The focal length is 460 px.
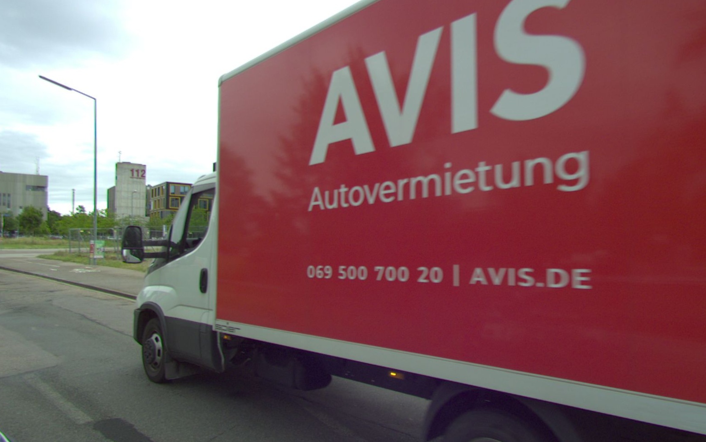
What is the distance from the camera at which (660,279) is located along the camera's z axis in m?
1.59

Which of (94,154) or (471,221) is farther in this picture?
(94,154)

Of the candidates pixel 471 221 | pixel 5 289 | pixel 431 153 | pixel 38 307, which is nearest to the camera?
pixel 471 221

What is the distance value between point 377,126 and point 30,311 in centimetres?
1038

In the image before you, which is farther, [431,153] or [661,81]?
[431,153]

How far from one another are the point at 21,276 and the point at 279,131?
65.1 ft

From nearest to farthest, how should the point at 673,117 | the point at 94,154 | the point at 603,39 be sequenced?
the point at 673,117
the point at 603,39
the point at 94,154

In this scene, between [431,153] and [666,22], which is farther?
[431,153]

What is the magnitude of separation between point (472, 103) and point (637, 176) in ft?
2.73

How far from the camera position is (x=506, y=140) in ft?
6.84

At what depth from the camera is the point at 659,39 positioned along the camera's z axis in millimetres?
1679

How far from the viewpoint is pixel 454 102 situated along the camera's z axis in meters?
2.29

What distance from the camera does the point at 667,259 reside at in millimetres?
1578

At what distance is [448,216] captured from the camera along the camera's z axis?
231cm

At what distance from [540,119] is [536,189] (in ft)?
1.00

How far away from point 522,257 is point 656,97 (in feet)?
2.59

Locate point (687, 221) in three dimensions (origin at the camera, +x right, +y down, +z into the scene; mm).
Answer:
(1186, 3, 1546)

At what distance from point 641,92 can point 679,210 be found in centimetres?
46

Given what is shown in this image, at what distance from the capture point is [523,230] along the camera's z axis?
6.50 ft

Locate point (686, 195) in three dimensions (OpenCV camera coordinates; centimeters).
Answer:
(119, -9, 155)

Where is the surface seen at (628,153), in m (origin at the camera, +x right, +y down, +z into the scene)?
(1.07, -0.25, 1.70)

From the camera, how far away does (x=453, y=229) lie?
227 centimetres

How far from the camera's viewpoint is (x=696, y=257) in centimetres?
151
